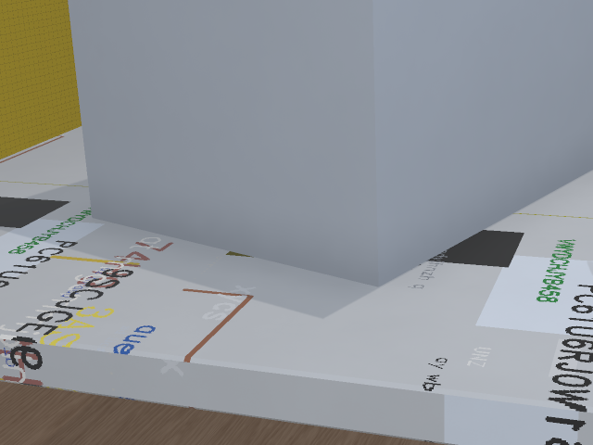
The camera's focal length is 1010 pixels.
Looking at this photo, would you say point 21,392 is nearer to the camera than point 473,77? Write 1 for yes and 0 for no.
0

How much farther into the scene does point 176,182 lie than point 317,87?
The gap is 9.9 centimeters.

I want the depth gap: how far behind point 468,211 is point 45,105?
277.8 centimeters, approximately.

